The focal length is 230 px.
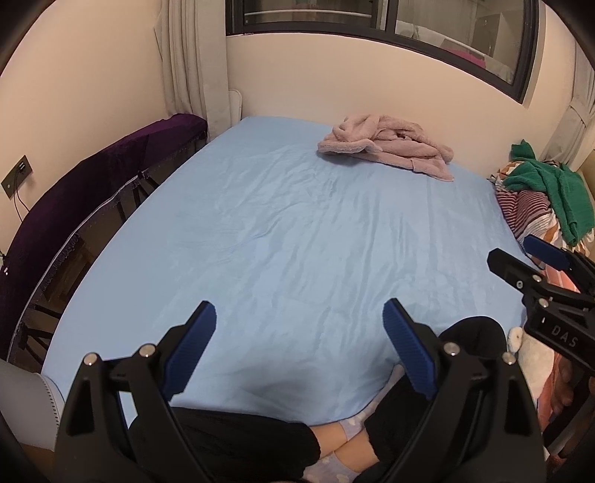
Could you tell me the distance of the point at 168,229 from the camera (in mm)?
579

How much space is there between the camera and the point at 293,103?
1.015 m

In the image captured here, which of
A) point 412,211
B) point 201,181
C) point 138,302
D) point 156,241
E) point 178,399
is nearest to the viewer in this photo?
point 178,399

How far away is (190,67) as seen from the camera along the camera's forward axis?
793 millimetres

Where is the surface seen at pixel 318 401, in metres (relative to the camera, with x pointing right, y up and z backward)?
(0.035, -0.296, -0.343)

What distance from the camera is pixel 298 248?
1.812 feet

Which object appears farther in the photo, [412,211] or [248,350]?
[412,211]

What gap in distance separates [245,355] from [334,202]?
1.560 ft

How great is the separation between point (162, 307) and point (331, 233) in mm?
455

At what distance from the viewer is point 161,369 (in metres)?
0.061

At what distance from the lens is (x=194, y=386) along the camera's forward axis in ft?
1.122

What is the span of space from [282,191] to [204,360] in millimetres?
513

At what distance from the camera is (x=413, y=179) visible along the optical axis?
0.765 metres

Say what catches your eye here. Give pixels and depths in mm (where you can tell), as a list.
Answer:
- light blue sheet (297, 230): 586 mm
- purple-covered rail (93, 185)
- crumpled pink towel (386, 148): 799 mm

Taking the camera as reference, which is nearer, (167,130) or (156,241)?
(156,241)

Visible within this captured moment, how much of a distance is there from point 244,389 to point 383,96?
116.4 centimetres

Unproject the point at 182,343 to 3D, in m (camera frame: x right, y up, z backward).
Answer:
(-0.046, -0.041, -0.075)

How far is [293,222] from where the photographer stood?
1.984 feet
